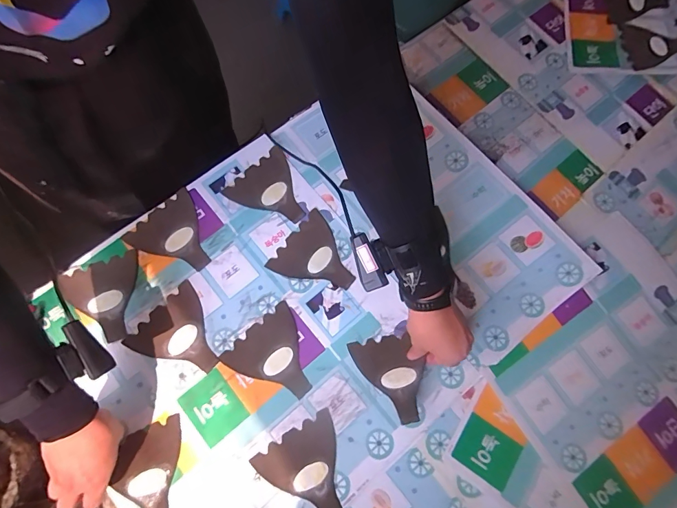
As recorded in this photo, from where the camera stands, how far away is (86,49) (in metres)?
0.301

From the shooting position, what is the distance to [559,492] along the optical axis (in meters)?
0.569

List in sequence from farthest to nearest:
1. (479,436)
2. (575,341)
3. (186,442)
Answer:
(575,341), (479,436), (186,442)

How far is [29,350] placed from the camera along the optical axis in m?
0.367

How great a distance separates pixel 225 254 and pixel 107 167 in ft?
0.668

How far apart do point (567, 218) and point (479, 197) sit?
17.1cm

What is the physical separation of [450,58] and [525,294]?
0.491m

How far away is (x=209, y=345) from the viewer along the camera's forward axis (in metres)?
0.567

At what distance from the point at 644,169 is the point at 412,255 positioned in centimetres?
61.7

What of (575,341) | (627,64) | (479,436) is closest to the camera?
(479,436)

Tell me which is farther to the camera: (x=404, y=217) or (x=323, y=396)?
(x=323, y=396)

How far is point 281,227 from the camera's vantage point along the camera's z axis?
635 mm

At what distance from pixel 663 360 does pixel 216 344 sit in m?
0.703

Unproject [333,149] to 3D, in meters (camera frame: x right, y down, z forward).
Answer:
(-0.011, -0.184, 0.687)

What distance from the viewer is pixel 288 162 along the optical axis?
2.180 ft

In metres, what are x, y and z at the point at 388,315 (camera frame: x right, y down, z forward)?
(0.076, 0.096, 0.613)

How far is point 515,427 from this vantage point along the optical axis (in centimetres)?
58.7

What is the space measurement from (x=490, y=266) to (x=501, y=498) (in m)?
0.335

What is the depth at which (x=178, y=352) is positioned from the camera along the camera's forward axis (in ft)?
1.827

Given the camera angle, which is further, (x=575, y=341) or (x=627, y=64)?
(x=627, y=64)

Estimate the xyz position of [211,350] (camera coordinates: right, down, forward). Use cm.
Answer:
(-19.0, 14.3, 56.6)

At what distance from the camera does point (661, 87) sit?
2.771 feet

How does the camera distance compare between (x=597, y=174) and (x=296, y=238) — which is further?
(x=597, y=174)
